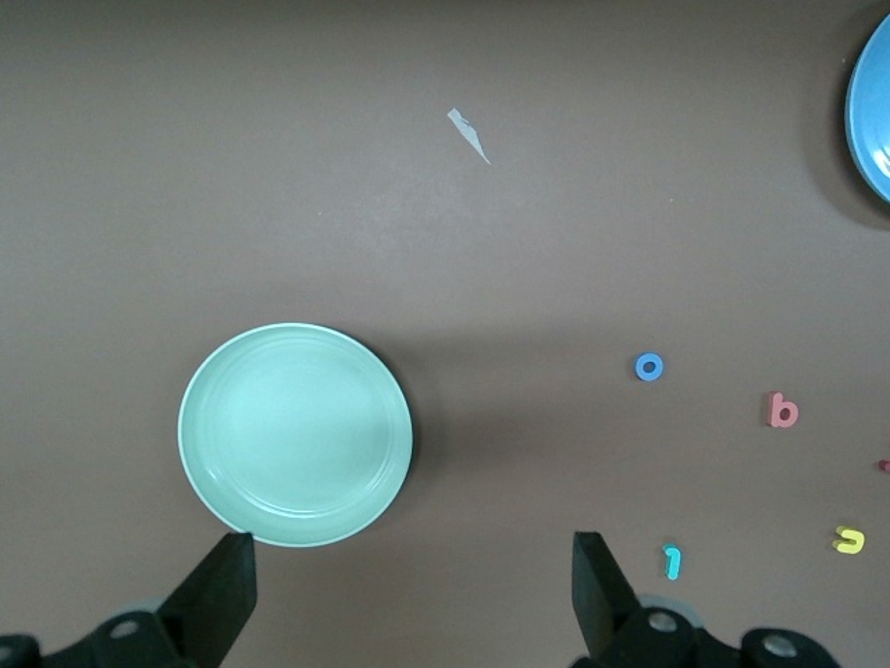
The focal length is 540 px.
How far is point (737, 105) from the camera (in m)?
0.457
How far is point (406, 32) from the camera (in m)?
0.441
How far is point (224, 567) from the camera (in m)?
0.129
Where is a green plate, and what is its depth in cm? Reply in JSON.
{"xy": [295, 418], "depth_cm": 47.9}
